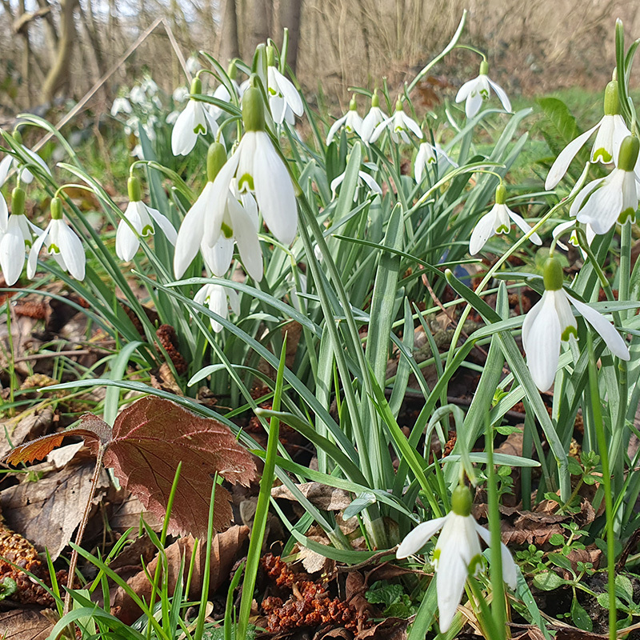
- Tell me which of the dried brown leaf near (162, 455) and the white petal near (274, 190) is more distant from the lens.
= dried brown leaf
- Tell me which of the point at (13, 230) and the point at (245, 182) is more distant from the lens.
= point at (13, 230)
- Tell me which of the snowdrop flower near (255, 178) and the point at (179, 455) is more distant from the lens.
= point at (179, 455)
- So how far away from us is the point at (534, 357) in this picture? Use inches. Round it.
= 8
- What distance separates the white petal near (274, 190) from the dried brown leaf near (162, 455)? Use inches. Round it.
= 4
